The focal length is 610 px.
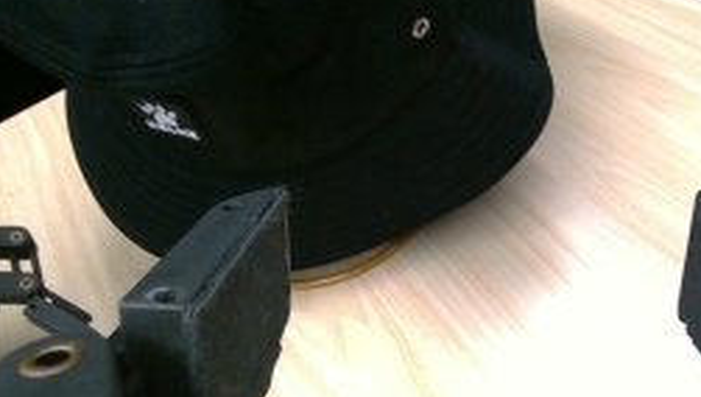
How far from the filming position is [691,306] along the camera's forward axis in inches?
3.62

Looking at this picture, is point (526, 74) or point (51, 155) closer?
point (526, 74)

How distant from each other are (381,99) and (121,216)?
0.166m

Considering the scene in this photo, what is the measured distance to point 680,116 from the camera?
348 mm

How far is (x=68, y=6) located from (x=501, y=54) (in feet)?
0.561

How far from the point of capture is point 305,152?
266mm

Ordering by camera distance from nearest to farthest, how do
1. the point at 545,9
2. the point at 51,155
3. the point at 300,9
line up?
the point at 300,9
the point at 545,9
the point at 51,155

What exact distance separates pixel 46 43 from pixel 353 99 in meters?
0.111

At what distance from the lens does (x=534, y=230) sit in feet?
1.088

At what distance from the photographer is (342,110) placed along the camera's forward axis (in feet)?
0.824

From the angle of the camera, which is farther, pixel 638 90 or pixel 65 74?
pixel 638 90

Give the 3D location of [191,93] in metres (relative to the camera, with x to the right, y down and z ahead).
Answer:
(-0.055, -0.037, 0.221)

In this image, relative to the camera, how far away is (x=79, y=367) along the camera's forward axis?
66 mm

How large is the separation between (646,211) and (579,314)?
74mm

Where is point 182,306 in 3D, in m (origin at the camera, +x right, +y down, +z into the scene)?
(-0.018, 0.012, 0.068)

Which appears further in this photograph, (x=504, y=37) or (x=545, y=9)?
(x=545, y=9)

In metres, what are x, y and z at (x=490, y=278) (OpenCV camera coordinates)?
(0.076, 0.043, 0.323)

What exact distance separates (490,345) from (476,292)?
0.103 feet

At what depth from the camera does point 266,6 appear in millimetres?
213

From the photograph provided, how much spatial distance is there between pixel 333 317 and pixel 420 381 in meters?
0.063

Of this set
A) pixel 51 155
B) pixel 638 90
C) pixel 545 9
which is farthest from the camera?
pixel 51 155

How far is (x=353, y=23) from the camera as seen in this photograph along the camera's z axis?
226 millimetres

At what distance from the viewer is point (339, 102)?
247 millimetres
